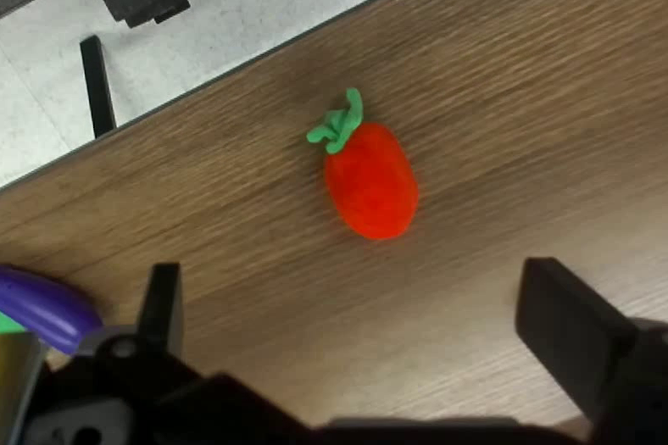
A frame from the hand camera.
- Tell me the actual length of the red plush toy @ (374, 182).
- 6.7 cm or so.
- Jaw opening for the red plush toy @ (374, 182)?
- My estimate is 3.9 cm.
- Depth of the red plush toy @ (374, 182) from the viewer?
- The camera is 28.8 cm from the red plush toy @ (374, 182).
